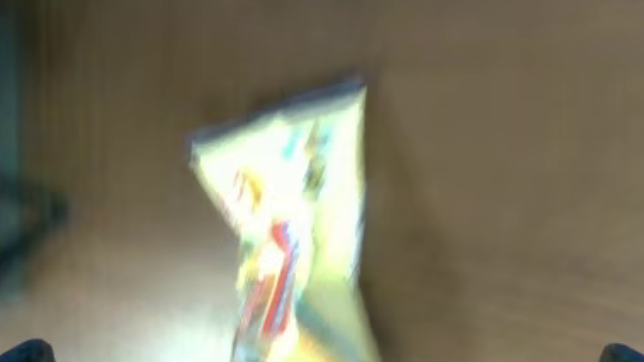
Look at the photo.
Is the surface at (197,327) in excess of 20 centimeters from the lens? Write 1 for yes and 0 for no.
1
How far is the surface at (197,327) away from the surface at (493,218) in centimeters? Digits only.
26.7
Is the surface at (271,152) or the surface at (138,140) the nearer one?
surface at (271,152)
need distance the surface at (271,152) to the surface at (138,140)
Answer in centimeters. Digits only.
17.0
